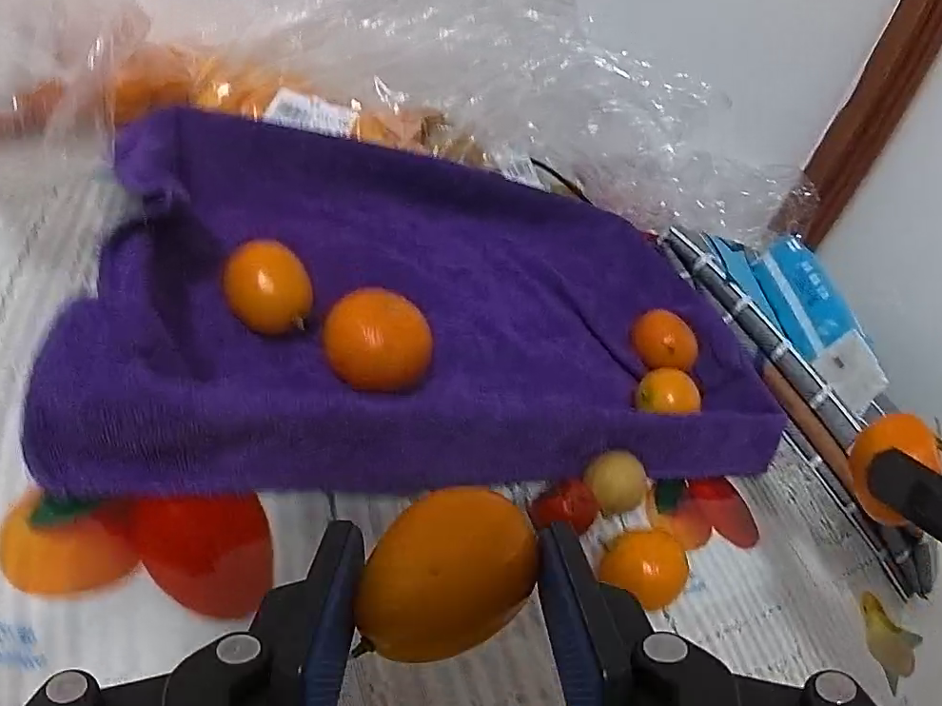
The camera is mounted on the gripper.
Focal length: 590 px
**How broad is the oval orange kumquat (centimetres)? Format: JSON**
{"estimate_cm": 4.0}

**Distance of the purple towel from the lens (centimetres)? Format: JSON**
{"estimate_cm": 28.1}

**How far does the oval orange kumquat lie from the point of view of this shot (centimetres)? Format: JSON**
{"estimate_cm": 10.4}

